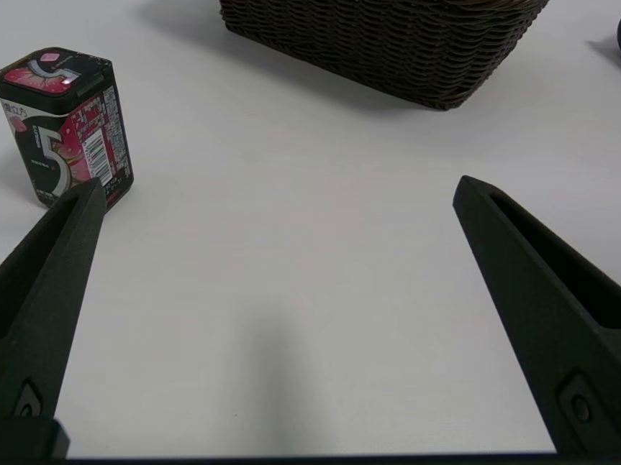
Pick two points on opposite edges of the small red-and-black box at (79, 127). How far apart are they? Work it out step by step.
True size ≈ 5.2 cm
Endpoints: (16, 142), (122, 118)
Size in pixels = √((122 − 16)² + (142 − 118)²) = 109 px
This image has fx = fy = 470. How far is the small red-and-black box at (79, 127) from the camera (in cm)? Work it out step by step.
Distance from the camera = focal length × true size ÷ size in pixels = 470 × 5.2 ÷ 109 = 22.4 cm
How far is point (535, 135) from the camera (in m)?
0.33
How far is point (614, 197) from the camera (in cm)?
28.1
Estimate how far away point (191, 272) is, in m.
0.23
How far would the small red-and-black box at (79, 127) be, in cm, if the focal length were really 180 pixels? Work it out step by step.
Distance from the camera = focal length × true size ÷ size in pixels = 180 × 5.2 ÷ 109 = 8.6 cm
